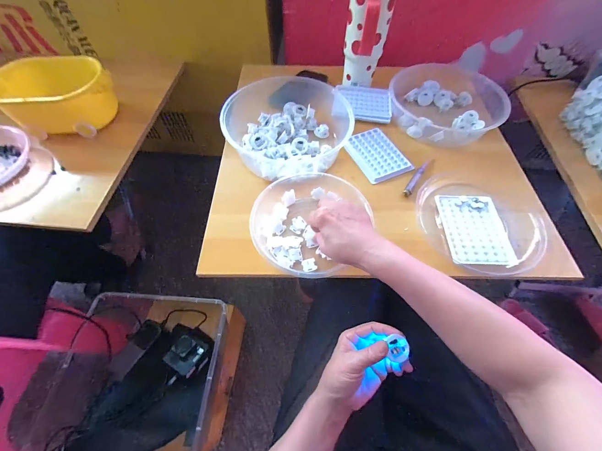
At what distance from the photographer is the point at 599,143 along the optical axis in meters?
0.546

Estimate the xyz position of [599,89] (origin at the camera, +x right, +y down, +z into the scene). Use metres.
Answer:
(0.626, -0.285, 0.552)

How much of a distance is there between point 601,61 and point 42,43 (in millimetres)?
1469

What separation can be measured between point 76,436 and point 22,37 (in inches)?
44.43

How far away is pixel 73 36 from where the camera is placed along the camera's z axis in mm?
791

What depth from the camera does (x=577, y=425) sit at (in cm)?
22.3

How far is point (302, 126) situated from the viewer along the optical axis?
56.4 centimetres

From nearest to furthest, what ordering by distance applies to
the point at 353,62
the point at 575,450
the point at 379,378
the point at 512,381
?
the point at 575,450, the point at 512,381, the point at 379,378, the point at 353,62

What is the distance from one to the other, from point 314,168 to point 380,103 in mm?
248

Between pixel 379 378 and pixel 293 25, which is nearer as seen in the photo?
pixel 379 378

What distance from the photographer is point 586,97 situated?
574 millimetres

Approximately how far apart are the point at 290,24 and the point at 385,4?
0.309 meters

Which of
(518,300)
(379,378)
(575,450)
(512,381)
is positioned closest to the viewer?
(575,450)

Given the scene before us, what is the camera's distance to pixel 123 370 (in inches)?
23.69

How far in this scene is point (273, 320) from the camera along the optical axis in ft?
2.939

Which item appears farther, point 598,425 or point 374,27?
point 374,27

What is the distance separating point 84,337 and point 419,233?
0.708 m

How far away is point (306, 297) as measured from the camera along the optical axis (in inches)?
36.50

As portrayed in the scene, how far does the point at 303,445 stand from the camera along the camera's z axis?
0.332 meters

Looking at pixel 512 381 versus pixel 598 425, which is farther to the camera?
pixel 512 381

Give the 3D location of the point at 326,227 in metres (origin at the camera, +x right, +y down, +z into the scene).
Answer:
(0.034, 0.002, 0.346)

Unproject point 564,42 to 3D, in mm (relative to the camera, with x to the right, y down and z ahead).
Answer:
(675, -470, 675)

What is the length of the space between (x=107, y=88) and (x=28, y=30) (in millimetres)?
470
